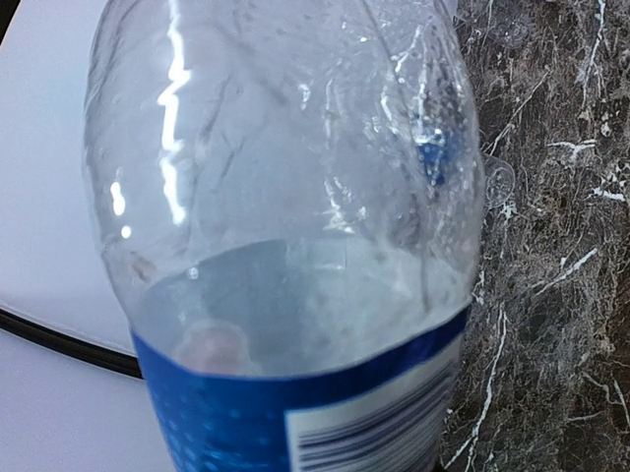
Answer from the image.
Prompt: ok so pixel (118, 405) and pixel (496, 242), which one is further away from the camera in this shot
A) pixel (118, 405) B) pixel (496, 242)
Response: A

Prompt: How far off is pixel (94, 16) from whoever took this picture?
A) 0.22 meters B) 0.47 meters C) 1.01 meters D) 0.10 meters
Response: B

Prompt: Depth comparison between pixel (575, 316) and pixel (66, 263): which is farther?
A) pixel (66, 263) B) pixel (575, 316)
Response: A

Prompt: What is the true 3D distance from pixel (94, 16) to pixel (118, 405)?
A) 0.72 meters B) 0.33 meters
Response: A

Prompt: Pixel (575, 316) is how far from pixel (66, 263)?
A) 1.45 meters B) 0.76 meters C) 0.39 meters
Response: B

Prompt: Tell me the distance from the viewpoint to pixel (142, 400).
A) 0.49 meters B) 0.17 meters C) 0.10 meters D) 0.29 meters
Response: A

